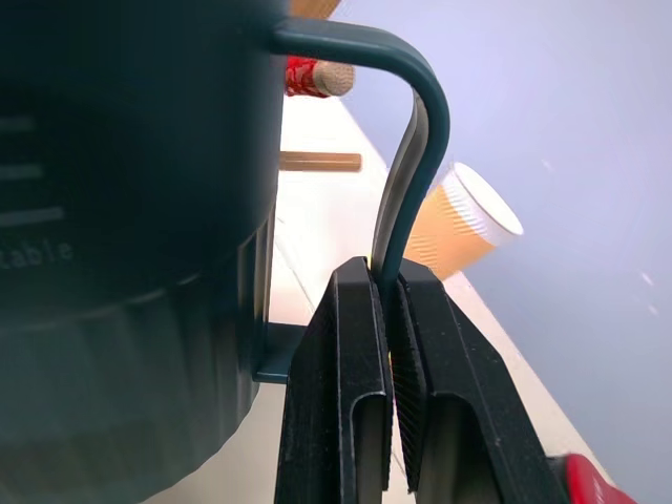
Q1. depth from camera for the surface at (208, 449)
A1. 4.1 in

Q2. How much distance separates the camera from the surface at (526, 427)?
A2. 2.3 in

Q3. How far into the scene is the surface at (211, 380), counting from the camera?
A3. 3.5 in

Q4. What's the camera depth reading for the surface at (44, 439)?
A4. 3.0 in

Q5. For this image, determine the depth of the surface at (233, 328).
A5. 3.3 in

